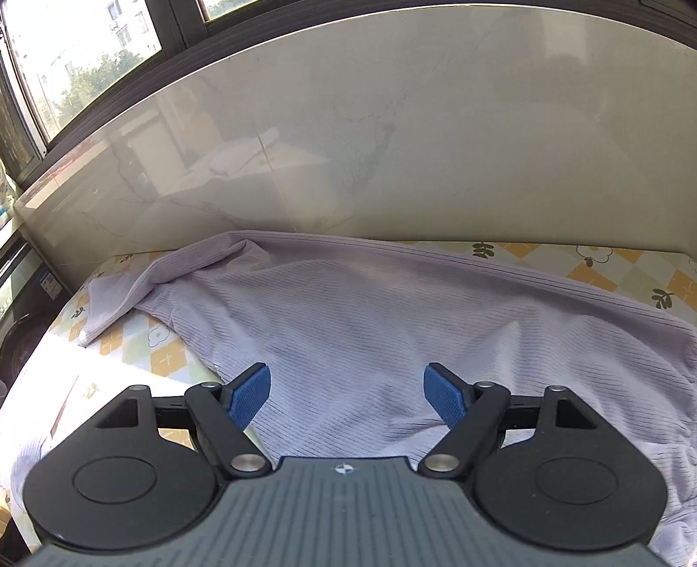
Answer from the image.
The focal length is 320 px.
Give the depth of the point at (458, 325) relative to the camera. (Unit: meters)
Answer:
The point at (458, 325) sits about 0.279 metres away.
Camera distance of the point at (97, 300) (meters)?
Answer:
I'd say 0.455 metres.
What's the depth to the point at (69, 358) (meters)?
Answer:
That's 0.385 metres.
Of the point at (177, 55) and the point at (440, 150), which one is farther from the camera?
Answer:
I think the point at (177, 55).
